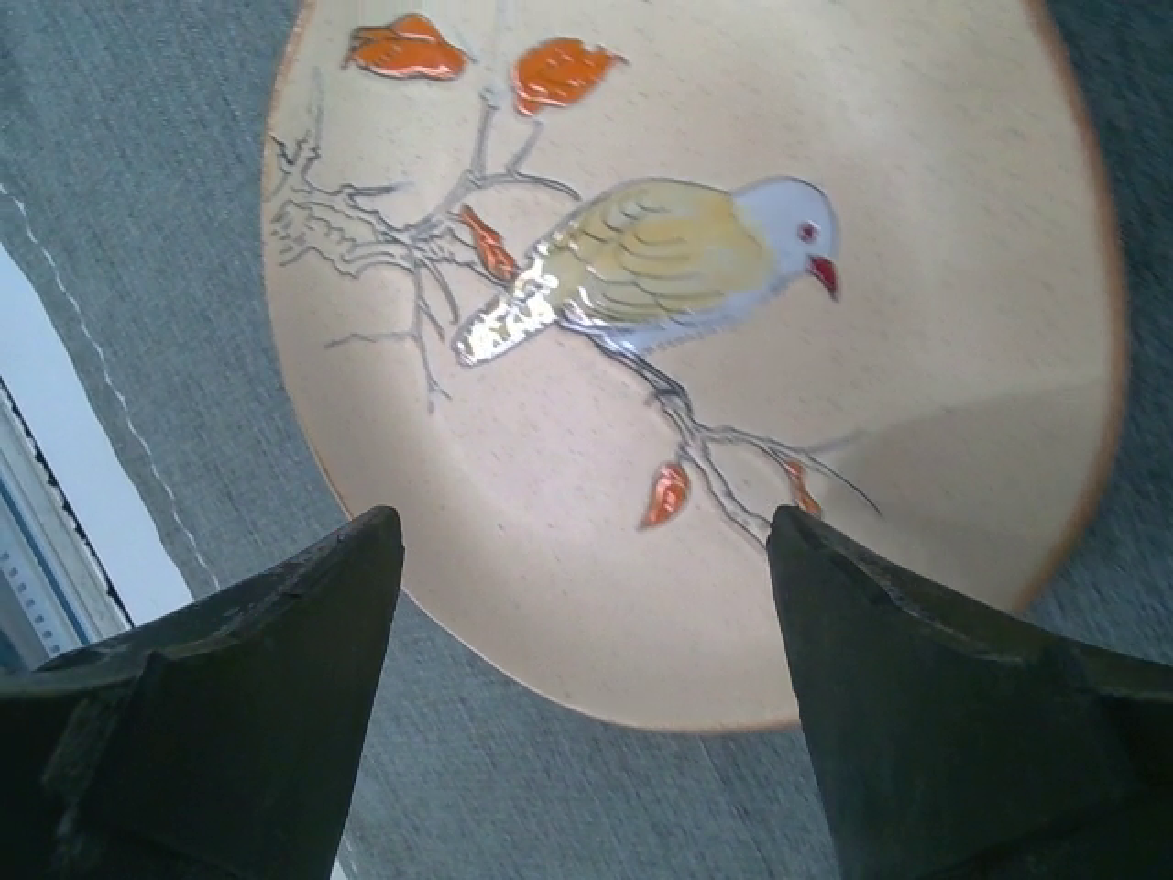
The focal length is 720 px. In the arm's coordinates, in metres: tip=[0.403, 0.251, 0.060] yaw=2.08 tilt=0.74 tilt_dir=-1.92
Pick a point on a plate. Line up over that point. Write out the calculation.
Plate: at (633, 275)
Spot straight below the gripper: (654, 467)
Offset right in the image ≈ -0.008 m
Offset up in the image ≈ 0.046 m
Image right, in the arm's axes = (cos(yaw), sin(yaw)) = (cos(2.08), sin(2.08)) = (-0.487, 0.873)
Image up, in the arm's axes = (-sin(yaw), cos(yaw)) = (-0.873, -0.487)
Move = offset right * image right + offset up * image up = -0.008 * (-0.487, 0.873) + 0.046 * (-0.873, -0.487) = (-0.036, -0.029) m
Goal = tip + move = (0.403, 0.251) + (-0.036, -0.029) = (0.367, 0.222) m
Distance to move = sqrt((-0.036)^2 + (-0.029)^2) = 0.046 m
Lined up already (within 0.02 m)? 0.046 >= 0.02, so no
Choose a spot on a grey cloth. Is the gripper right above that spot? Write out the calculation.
Grey cloth: at (132, 99)
Spot straight below the gripper: (654, 467)
Offset right in the image ≈ -0.214 m
Offset up in the image ≈ 0.093 m
Image right, in the arm's axes = (cos(yaw), sin(yaw)) = (cos(2.08), sin(2.08)) = (-0.487, 0.873)
Image up, in the arm's axes = (-sin(yaw), cos(yaw)) = (-0.873, -0.487)
Move = offset right * image right + offset up * image up = -0.214 * (-0.487, 0.873) + 0.093 * (-0.873, -0.487) = (0.023, -0.232) m
Goal = tip + move = (0.403, 0.251) + (0.023, -0.232) = (0.426, 0.019) m
Distance to move = sqrt(0.023^2 + (-0.232)^2) = 0.233 m
Lined up (within 0.02 m)? 0.233 >= 0.02, so no
